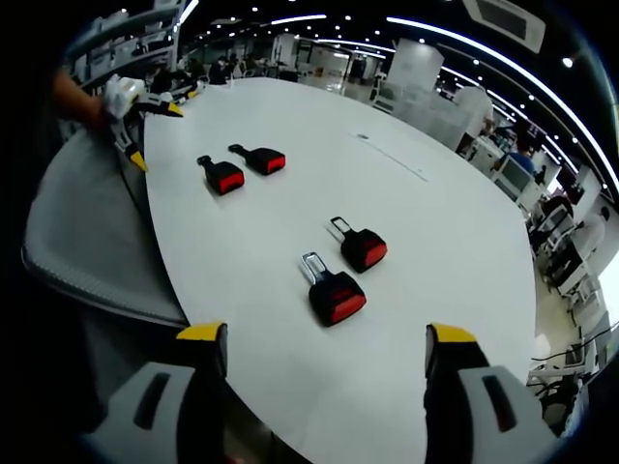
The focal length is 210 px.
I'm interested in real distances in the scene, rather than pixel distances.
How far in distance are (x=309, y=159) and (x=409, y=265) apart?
0.966 ft

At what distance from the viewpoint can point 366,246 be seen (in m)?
0.246

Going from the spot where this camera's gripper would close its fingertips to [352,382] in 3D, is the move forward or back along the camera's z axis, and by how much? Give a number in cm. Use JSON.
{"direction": "forward", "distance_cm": 3.8}

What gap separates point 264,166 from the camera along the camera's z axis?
343 mm

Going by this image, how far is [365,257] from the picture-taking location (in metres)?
0.242

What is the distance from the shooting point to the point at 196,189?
0.302m

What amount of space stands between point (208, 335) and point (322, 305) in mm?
129

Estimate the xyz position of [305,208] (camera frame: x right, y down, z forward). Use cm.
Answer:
(-1.7, -4.5, 31.4)

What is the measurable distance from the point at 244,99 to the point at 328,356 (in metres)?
1.039

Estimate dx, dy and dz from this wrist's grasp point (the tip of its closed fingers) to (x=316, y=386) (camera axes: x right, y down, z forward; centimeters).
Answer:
(-0.3, 7.9, 3.2)

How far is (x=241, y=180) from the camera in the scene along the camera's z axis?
31.0 centimetres

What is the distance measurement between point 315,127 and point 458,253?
0.535 m

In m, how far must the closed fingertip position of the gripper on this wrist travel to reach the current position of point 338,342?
0.082

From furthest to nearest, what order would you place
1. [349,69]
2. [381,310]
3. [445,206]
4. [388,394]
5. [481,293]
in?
[349,69] → [445,206] → [481,293] → [381,310] → [388,394]

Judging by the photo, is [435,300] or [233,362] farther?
[435,300]

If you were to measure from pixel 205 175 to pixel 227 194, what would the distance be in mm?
83

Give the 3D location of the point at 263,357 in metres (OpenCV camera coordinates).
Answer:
(-0.050, 0.115, 0.168)

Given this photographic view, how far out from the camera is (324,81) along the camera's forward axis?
3821 mm

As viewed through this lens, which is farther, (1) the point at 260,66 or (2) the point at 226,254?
(1) the point at 260,66

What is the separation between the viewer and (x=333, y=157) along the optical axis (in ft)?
1.471

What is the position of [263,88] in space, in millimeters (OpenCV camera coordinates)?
(-334, -951, 1020)

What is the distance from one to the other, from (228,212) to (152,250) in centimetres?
13.2

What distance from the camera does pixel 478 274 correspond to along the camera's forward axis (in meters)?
0.292

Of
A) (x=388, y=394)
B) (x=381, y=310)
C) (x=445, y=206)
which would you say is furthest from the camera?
(x=445, y=206)

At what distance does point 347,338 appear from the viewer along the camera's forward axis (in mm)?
195

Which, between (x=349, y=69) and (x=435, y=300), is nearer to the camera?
(x=435, y=300)

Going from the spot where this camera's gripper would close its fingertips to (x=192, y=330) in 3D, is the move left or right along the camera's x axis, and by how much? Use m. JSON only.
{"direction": "left", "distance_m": 0.070}
